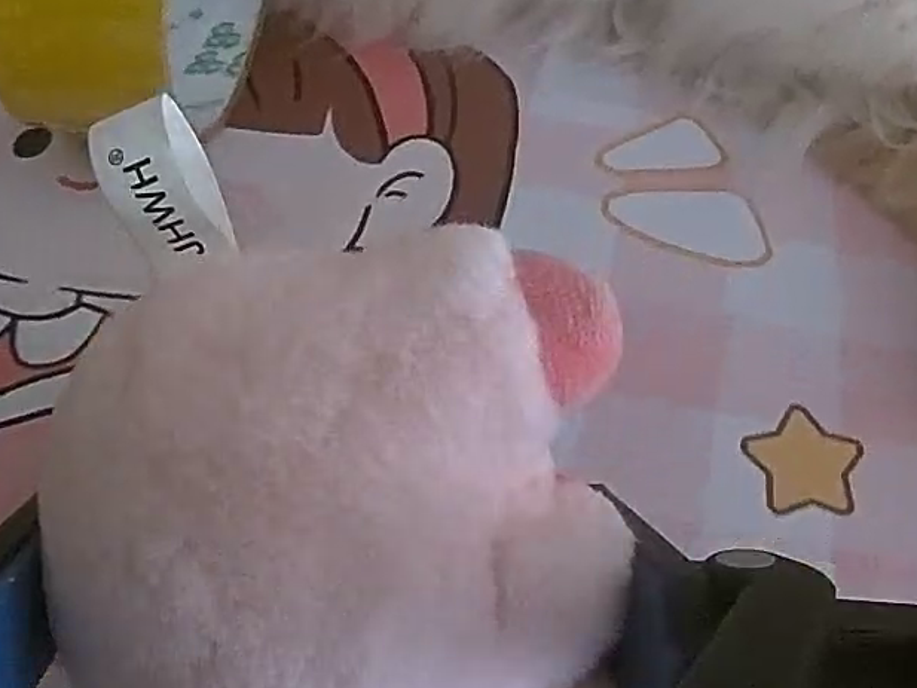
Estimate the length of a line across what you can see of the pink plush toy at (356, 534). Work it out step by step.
Real size ≈ 5.8 cm
Opposite edges: (43, 544), (624, 526)
Apparent size = √((624 - 43)² + (544 - 526)²) = 581 px
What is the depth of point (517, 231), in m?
0.242
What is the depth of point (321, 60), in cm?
28.4
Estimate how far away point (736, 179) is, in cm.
25.0
